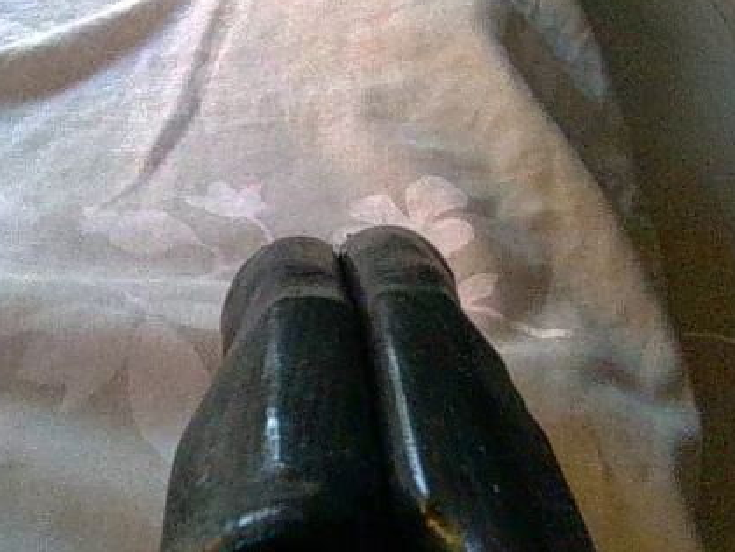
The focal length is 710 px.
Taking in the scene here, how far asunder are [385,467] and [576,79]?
0.768 feet

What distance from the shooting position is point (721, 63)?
0.376 meters

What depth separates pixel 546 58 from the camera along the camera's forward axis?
0.256m

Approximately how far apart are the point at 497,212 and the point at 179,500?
0.422ft

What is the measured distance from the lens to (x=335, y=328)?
70mm

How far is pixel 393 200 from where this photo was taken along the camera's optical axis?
0.182 meters

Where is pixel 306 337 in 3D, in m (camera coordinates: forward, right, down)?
(0.067, -0.006, 0.006)

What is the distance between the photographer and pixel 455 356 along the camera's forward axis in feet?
0.218

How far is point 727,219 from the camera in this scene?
340 mm

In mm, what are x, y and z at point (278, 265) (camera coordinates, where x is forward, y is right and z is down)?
(82, -11, -1)

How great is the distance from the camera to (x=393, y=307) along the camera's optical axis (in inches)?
2.84

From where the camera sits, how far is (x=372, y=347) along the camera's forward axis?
0.069m

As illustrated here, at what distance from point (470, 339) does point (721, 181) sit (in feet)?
1.074

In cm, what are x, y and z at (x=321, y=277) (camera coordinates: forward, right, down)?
(8.0, -0.5, 0.0)

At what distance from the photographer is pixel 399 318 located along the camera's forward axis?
7.1 centimetres

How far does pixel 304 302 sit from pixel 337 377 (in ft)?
0.039
